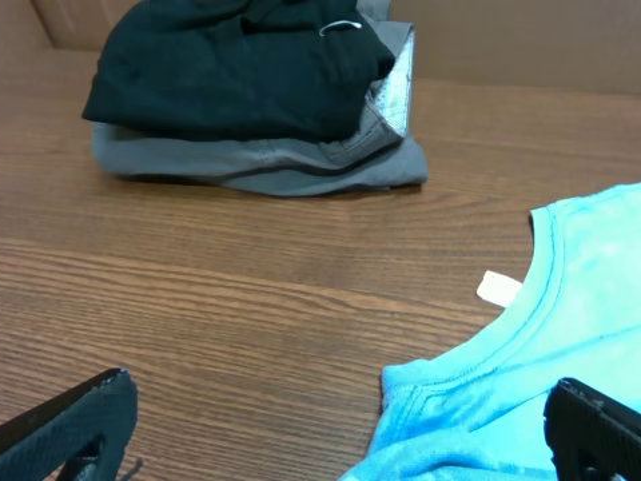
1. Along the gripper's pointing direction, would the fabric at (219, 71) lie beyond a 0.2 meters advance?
Yes.
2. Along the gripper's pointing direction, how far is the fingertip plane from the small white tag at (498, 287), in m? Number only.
0.169
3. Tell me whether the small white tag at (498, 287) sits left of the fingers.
No.
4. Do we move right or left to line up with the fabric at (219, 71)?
left
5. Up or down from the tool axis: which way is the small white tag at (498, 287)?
down
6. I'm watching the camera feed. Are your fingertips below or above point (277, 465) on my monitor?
Above.
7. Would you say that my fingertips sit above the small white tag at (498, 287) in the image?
No.
